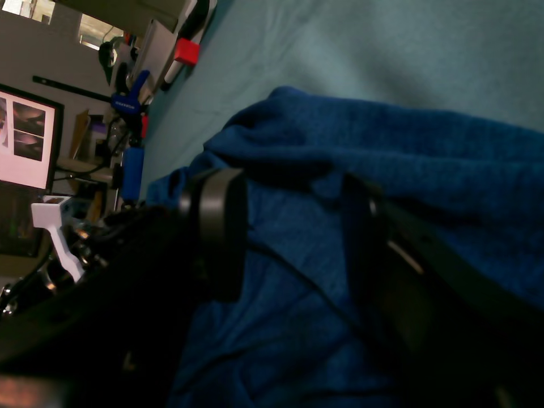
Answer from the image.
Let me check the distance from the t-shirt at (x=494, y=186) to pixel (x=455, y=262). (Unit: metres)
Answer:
0.046
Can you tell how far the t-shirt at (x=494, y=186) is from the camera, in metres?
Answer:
0.095
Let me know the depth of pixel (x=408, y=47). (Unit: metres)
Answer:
0.164
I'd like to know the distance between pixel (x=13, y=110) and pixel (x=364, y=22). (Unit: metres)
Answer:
0.822
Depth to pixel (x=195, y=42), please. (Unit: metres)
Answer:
0.510
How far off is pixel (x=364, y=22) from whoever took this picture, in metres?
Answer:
0.195
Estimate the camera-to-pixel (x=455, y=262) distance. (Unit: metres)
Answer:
0.066
